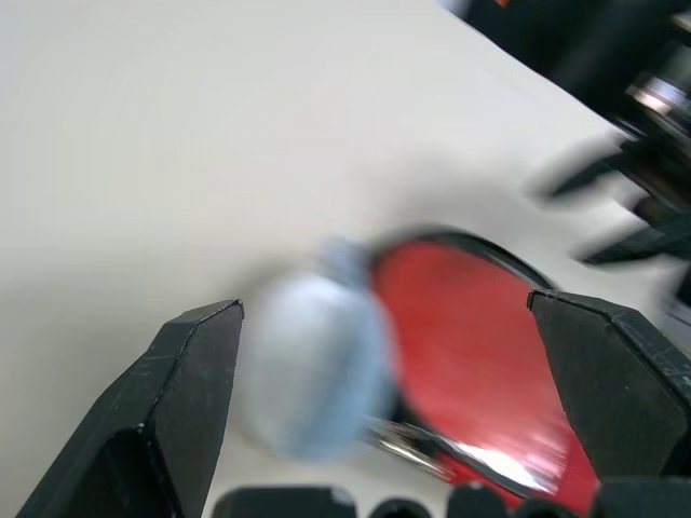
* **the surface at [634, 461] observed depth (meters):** 0.068
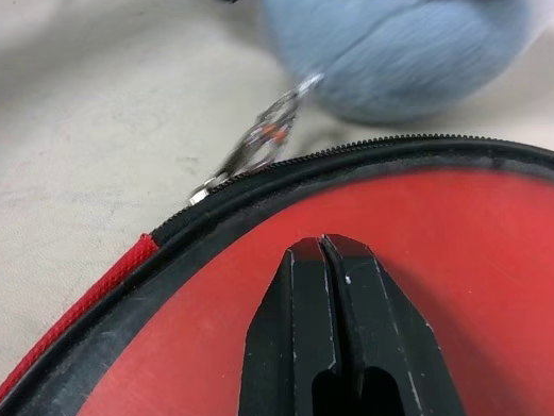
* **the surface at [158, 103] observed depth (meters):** 0.171
